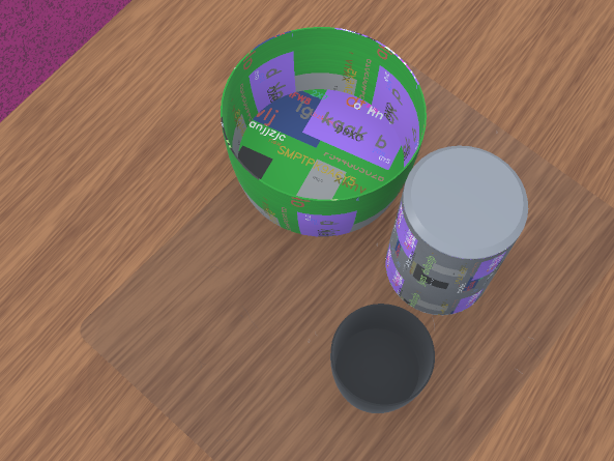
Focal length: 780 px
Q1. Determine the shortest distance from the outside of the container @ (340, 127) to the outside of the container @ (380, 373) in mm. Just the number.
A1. 63

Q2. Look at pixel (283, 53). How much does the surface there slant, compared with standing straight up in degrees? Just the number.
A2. 3

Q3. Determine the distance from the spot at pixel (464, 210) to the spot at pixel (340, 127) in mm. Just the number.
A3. 173

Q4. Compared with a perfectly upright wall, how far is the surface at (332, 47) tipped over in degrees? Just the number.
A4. 2

